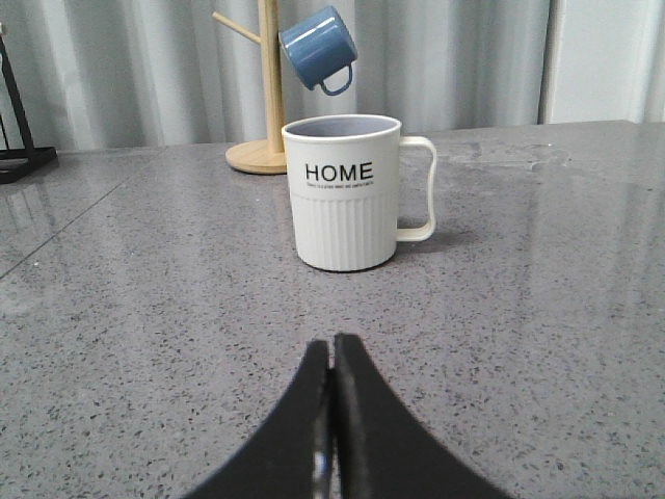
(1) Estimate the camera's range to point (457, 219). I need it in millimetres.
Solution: roughly 443 millimetres
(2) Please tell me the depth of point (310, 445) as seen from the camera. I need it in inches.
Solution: roughly 2.9 inches
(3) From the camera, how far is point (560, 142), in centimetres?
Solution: roughly 67.0 centimetres
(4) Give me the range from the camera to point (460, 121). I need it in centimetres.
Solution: roughly 79.2 centimetres
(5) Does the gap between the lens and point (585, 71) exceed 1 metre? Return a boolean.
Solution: false
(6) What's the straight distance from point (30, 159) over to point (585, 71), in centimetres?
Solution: roughly 76.8 centimetres
